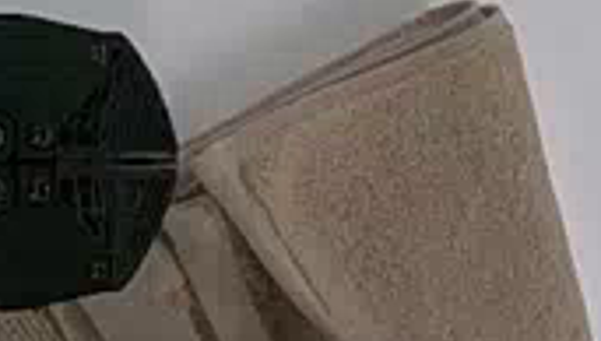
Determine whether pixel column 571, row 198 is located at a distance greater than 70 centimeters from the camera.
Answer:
No.
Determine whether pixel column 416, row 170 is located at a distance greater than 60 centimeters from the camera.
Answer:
No.
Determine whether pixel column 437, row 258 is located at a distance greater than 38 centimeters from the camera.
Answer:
No.
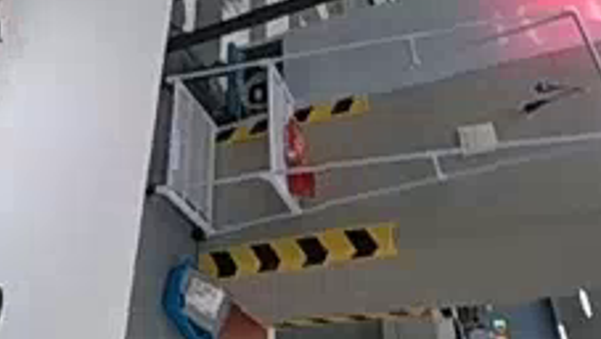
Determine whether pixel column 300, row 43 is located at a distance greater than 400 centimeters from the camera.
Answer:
No.
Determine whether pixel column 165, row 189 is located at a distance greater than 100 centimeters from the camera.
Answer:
Yes.
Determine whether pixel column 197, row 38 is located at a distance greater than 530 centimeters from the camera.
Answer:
No.
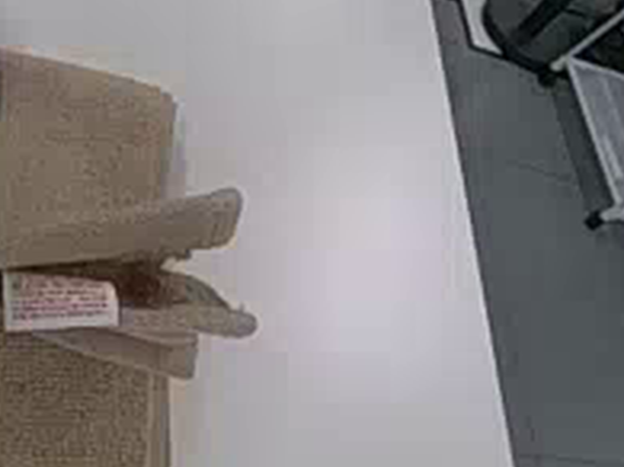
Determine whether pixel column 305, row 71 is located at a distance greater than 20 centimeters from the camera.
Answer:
Yes.
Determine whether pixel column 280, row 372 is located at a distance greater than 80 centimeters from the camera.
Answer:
No.
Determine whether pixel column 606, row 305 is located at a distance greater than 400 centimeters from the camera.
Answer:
No.
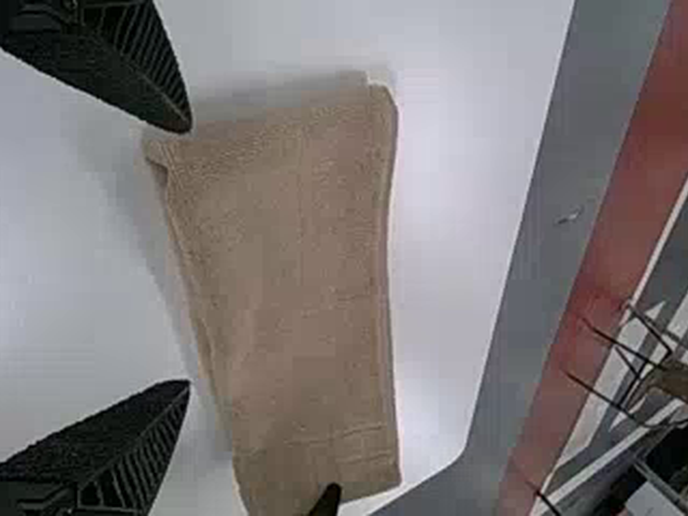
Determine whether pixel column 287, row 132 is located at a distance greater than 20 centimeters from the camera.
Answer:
Yes.
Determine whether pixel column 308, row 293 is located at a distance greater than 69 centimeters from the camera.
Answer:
No.
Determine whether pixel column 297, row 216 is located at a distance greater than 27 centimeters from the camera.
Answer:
Yes.
